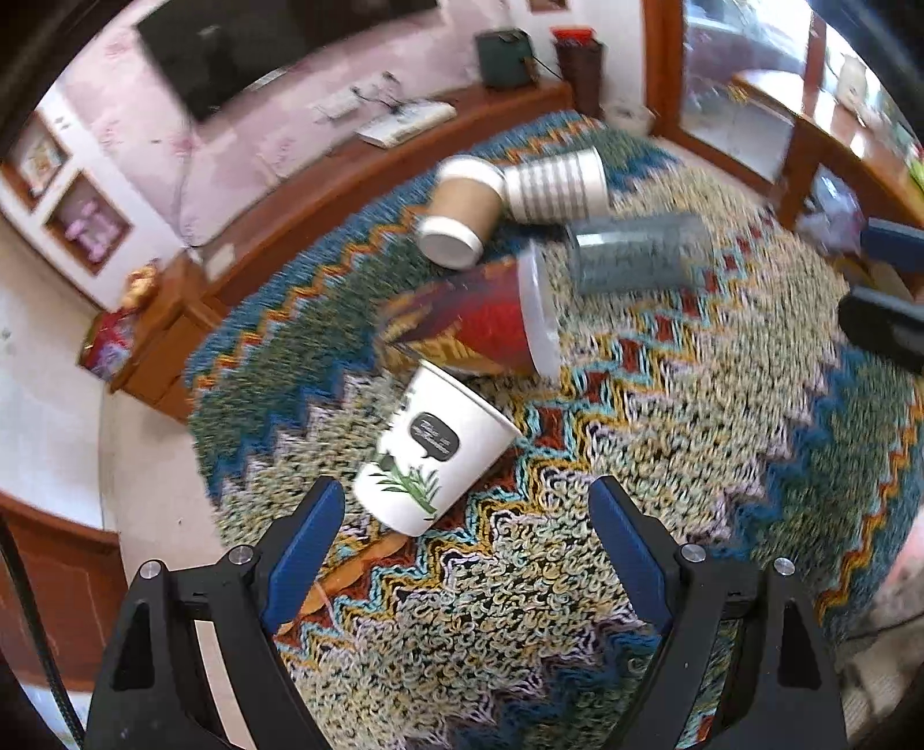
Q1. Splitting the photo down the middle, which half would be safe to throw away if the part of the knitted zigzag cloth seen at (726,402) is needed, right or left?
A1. left

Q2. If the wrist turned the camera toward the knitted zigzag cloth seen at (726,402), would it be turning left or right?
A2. right

